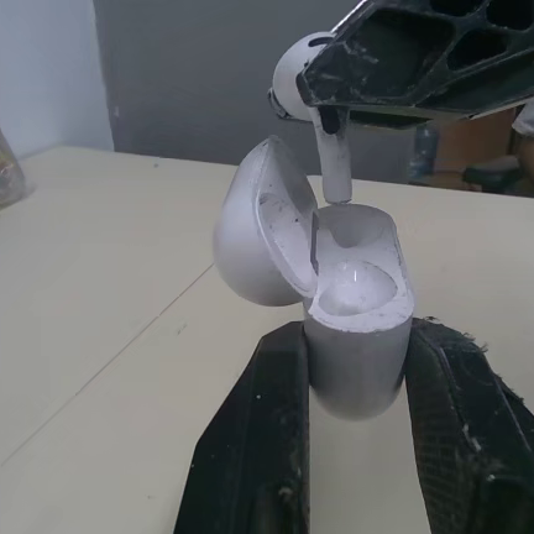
[request] What's the camera's distance to the lid at pixel (263, 231), in inches? Leave out the unit.
[reply] 3
